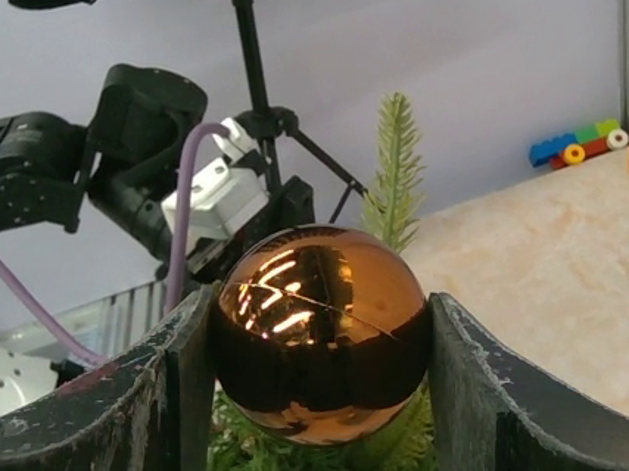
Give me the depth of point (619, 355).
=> Looks like 24.7 in.
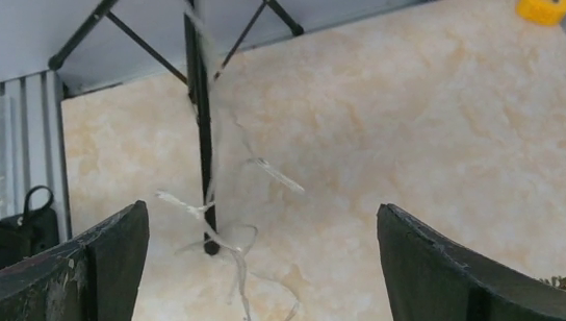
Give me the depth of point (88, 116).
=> Looks like 23.8 in.
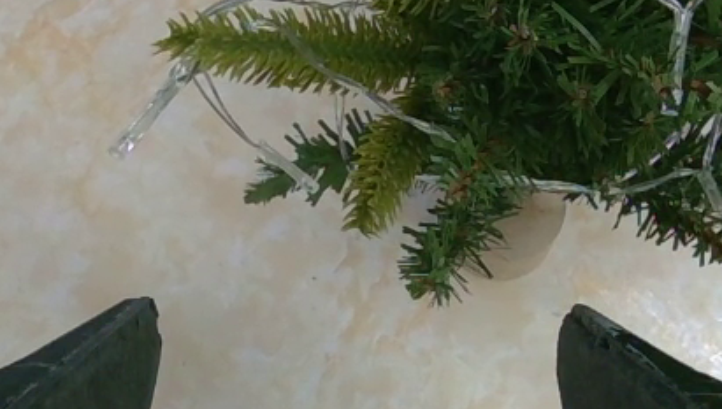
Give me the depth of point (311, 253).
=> Looks like 20.4 in.
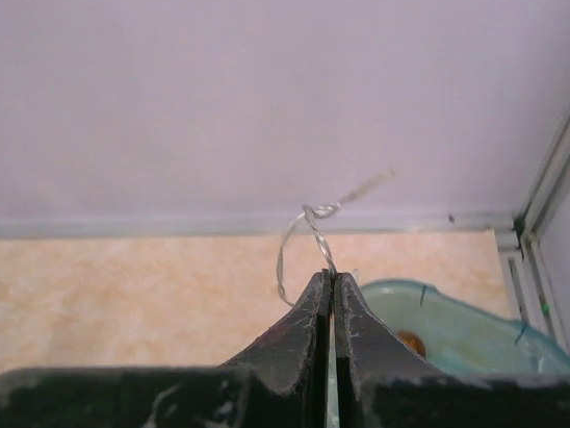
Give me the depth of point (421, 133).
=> Looks like 19.5 in.
